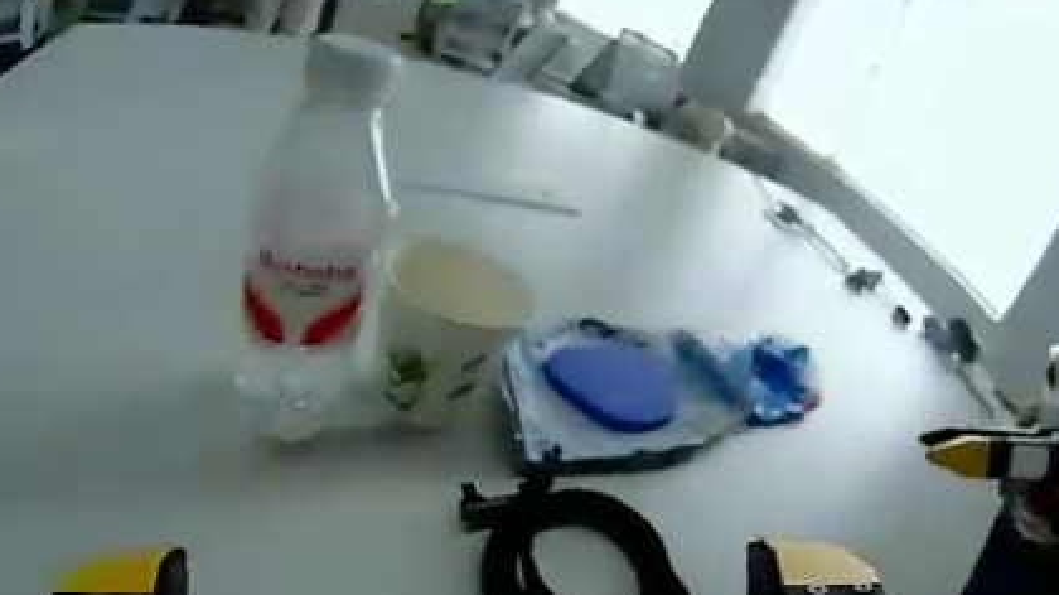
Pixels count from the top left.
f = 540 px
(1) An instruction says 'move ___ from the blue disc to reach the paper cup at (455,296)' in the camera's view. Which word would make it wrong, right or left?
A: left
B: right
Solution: B
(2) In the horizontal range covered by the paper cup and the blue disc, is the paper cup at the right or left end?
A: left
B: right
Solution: A
